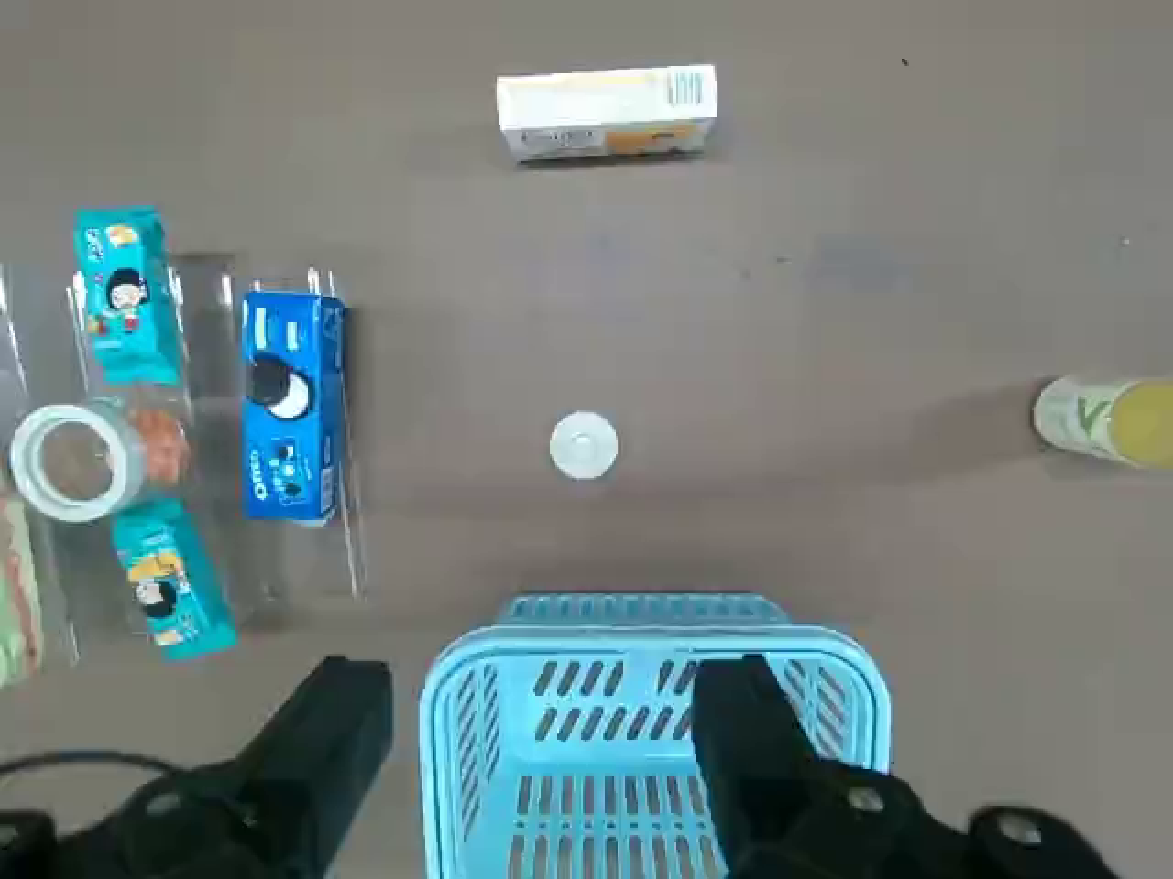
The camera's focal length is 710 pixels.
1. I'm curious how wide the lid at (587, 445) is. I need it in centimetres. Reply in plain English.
roughly 6.2 cm
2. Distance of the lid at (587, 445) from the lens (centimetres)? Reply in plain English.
Close to 63.0 cm.
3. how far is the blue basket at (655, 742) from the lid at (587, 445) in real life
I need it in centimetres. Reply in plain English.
Best guess: 29.0 cm.
